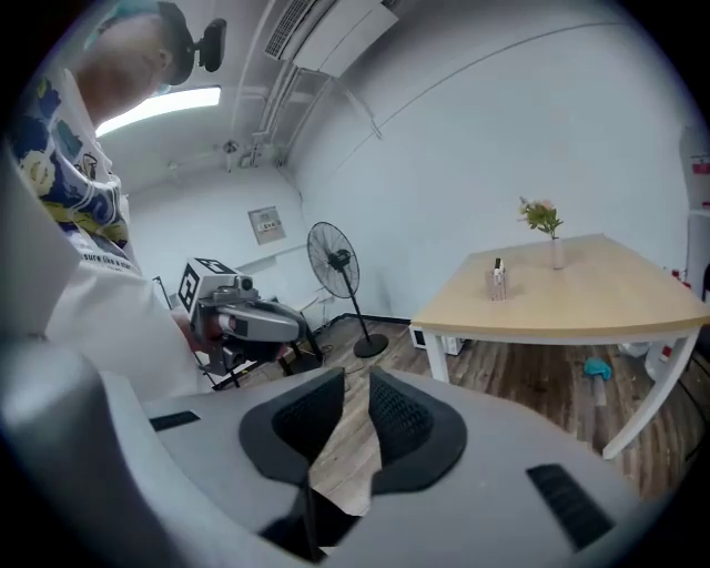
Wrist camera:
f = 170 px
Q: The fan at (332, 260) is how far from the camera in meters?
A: 1.56 m
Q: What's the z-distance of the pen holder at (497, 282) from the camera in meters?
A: 0.45 m
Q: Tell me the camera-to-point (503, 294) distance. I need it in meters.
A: 0.44 m
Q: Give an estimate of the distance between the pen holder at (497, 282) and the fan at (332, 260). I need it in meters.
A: 1.32 m
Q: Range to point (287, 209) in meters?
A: 2.50 m
